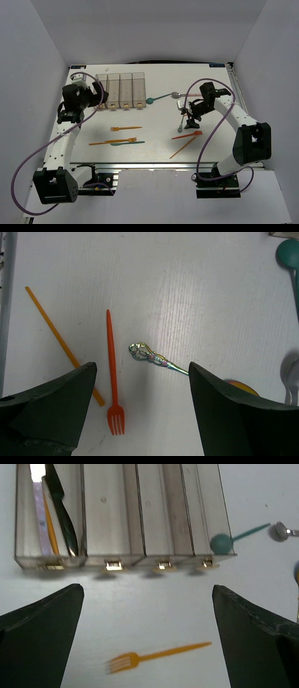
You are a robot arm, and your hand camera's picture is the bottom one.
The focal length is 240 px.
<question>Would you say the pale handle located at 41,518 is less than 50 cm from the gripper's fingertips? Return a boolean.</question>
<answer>true</answer>
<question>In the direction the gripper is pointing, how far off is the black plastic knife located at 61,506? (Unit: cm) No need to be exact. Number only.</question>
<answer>21</answer>
